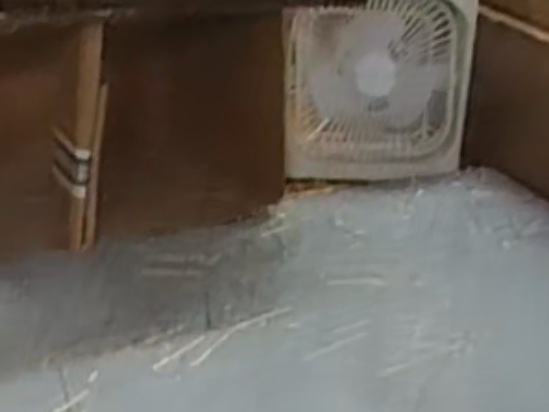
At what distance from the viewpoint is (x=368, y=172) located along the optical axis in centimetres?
113.2

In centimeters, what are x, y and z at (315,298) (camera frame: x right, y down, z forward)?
(3.3, 7.4, 82.2)

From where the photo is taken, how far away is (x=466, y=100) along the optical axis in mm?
1089

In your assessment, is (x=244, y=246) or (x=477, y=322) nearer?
(x=477, y=322)

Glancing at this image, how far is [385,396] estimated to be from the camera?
693 millimetres

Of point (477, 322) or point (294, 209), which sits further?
point (294, 209)

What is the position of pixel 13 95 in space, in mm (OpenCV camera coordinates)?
(-262, -111, 1040)

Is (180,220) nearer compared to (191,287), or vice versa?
(191,287)

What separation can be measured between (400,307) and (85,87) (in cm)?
30.3

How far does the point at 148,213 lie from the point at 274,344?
0.874ft

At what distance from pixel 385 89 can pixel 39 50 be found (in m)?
0.357

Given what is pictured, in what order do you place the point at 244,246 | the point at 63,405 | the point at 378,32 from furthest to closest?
the point at 378,32
the point at 244,246
the point at 63,405

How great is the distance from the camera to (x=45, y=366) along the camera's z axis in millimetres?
715

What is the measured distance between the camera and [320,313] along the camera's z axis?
31.47 inches

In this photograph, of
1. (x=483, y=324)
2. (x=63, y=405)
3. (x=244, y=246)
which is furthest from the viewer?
(x=244, y=246)

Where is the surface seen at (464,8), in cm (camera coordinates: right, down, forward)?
(19.3, -20.1, 105.8)

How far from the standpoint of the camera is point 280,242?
2.999ft

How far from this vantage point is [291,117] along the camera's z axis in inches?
43.51

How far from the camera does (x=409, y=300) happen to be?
0.822 meters

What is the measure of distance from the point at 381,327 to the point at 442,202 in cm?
27.3

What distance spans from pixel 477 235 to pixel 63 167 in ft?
1.243

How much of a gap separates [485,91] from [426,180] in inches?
4.63

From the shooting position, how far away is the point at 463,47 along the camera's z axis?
3.519ft
